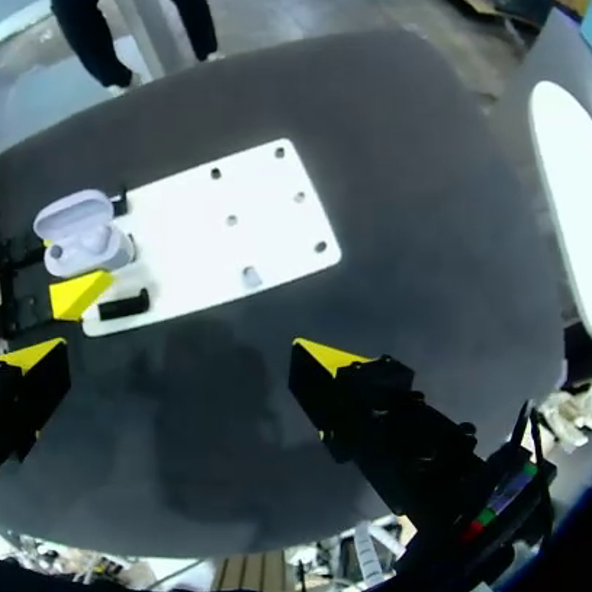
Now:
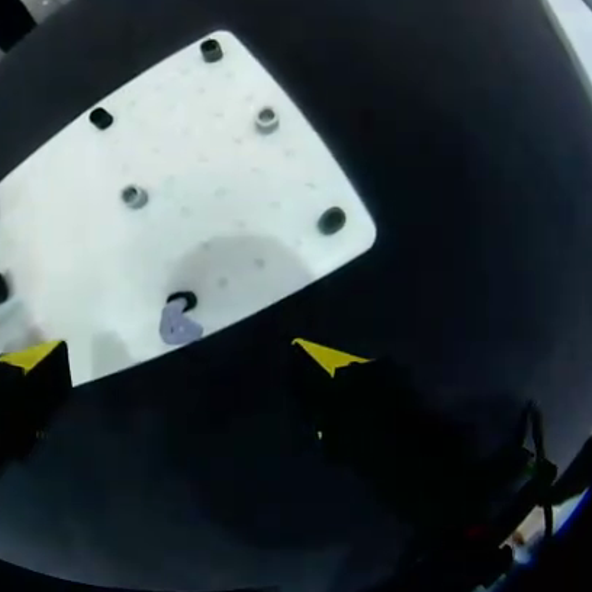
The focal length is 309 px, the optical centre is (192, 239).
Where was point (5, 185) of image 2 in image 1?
[139, 192]
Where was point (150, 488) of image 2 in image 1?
[209, 383]
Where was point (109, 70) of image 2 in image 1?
[217, 142]
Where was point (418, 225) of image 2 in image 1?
[363, 256]
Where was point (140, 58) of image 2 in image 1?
[237, 141]
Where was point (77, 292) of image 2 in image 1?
[191, 262]
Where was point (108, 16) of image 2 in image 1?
[214, 99]
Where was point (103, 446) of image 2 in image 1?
[186, 354]
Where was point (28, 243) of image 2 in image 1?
[158, 231]
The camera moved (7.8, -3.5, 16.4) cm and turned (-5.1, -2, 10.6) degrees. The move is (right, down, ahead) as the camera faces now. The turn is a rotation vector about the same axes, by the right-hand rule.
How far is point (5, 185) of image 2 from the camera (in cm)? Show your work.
Match in image 1: (139, 192)
Lens distortion: too large to triangulate
Estimated depth ≈ 20.0 cm
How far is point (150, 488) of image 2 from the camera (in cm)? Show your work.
Match in image 1: (209, 383)
Lens distortion: too large to triangulate
Estimated depth ≈ 14.0 cm
